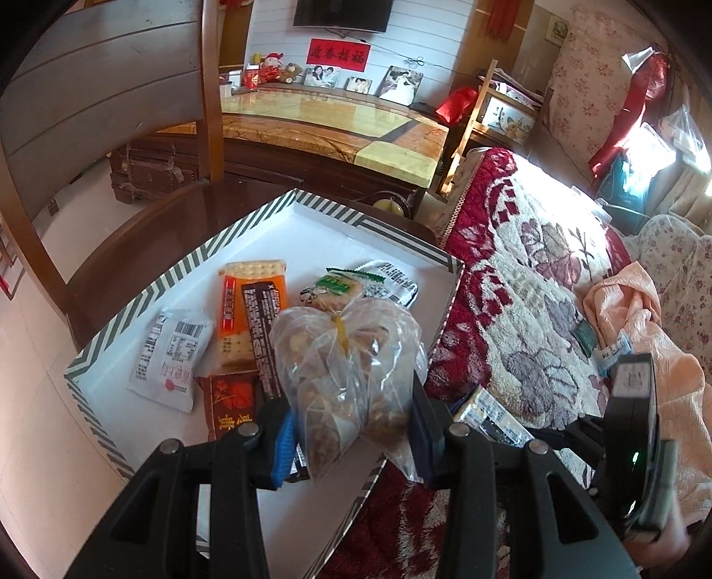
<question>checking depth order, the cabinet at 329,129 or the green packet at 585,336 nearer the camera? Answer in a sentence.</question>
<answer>The green packet sits closer.</answer>
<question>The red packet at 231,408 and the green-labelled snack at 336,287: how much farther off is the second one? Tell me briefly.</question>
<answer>Estimated 76mm.</answer>
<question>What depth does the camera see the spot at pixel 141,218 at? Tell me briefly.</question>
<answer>Roughly 287mm from the viewpoint.</answer>
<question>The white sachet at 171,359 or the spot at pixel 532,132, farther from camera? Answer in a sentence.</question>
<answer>I think the spot at pixel 532,132.</answer>
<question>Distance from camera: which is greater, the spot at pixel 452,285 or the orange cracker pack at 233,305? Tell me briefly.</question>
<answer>Looks like the spot at pixel 452,285.</answer>
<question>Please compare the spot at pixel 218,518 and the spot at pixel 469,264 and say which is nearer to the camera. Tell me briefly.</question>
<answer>The spot at pixel 218,518, it seems.</answer>
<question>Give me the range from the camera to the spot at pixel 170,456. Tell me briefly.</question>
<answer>Roughly 57mm.</answer>
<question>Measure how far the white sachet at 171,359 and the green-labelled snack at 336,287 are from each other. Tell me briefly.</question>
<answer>roughly 142mm</answer>
